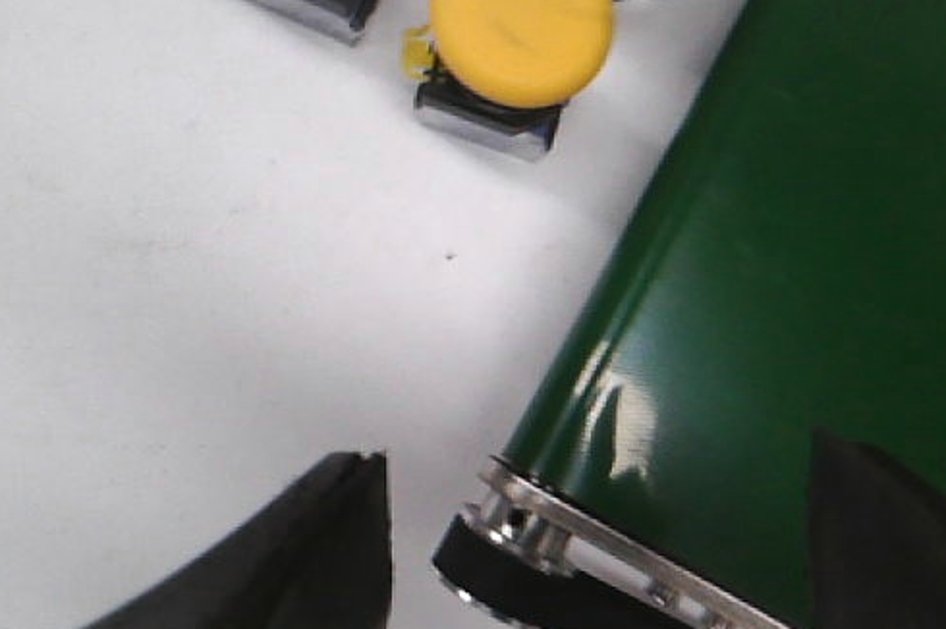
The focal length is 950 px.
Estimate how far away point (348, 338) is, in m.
0.255
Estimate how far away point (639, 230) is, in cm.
20.7
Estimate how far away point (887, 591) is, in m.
0.095
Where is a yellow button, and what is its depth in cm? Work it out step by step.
Pixel: (522, 4)
Edge pixels: (431, 14), (612, 14)
Size in the image = 612 − 431 = 181 px
Real size ≈ 3.7 cm
Distance from the camera = focal length × real size ÷ size in the image = 950 × 3.7 ÷ 181 = 19.4 cm
